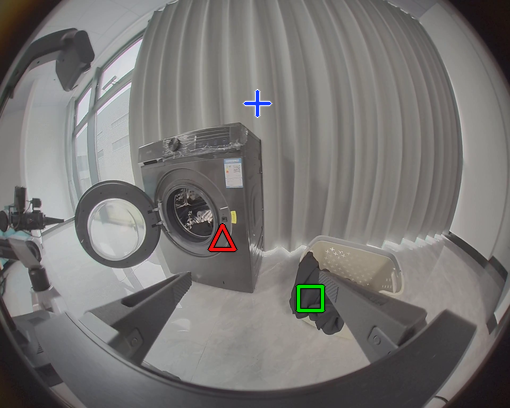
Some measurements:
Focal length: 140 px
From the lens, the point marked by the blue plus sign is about 76cm away.
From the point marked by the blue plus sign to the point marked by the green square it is 104cm.
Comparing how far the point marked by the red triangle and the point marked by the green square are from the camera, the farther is the point marked by the red triangle.
